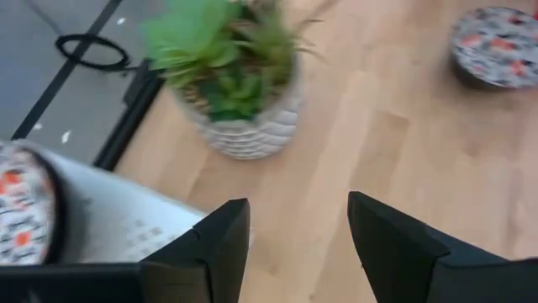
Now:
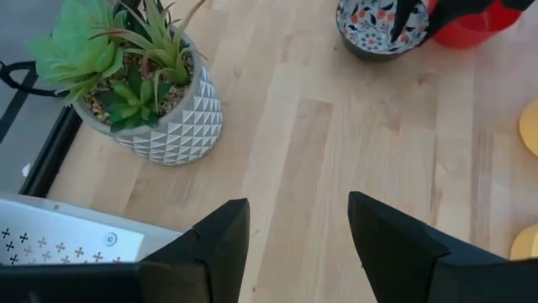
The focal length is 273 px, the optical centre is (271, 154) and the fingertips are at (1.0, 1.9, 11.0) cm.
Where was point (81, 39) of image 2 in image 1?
[198, 27]
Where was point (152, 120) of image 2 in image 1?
[251, 116]
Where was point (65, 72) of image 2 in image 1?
[176, 57]
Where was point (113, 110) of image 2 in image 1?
[212, 100]
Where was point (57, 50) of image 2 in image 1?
[168, 35]
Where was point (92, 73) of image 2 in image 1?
[197, 61]
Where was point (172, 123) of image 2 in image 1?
[266, 120]
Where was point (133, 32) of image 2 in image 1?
[255, 25]
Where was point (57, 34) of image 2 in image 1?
[170, 19]
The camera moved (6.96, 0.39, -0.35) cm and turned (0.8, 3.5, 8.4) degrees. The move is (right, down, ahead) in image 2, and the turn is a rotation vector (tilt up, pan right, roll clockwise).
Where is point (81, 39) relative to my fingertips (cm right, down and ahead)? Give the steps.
In image 1: (198, 27)
Lens distortion: small
Corrected for the turn = (198, 27) rotated by (-0.8, -3.5, -8.4) degrees = (162, 42)
Shift in x = 162 − 81 = 81 px
Pixels from centre = 162 − 271 = -109 px
Depth = (focal length × move right − pixels from centre × move ahead) ÷ shift = (273 × 6.96 − (-109) × (-0.35)) ÷ 81 = (1900.08 − 38.15) ÷ 81 = 1861.93 ÷ 81 = 23.0 cm
Right of the camera ≈ -16.2 cm
Down from the camera ≈ -9.8 cm
Offset = (right, down, depth) − fingertips = (-16.2, -9.8, 23.0) − (1.0, 1.9, 11.0) = (-17.2, -11.7, 12.0) cm
Would the fingertips close on that exact spot? no
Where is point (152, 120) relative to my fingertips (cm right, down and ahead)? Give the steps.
In image 1: (251, 116)
Lens distortion: small
Corrected for the turn = (251, 116) rotated by (-0.8, -3.5, -8.4) degrees = (229, 124)
Shift in x = 229 − 152 = 77 px
Pixels from centre = 229 − 271 = -42 px
Depth = (focal length × move right − pixels from centre × move ahead) ÷ shift = (273 × 6.96 − (-42) × (-0.35)) ÷ 77 = (1900.08 − 14.7) ÷ 77 = 1885.38 ÷ 77 = 24.5 cm
Right of the camera = (x − centre x) × depth ÷ focal length = (152 − 271) × 24.5 ÷ 273 = -10.7 cm
Down from the camera = (y − centre y) × depth ÷ focal length = (120 − 154) × 24.5 ÷ 273 = -3.1 cm
Offset = (right, down, depth) − fingertips = (-10.7, -3.1, 24.5) − (1.0, 1.9, 11.0) = (-11.7, -5.0, 13.5) cm
Would the fingertips close on that exact spot? no
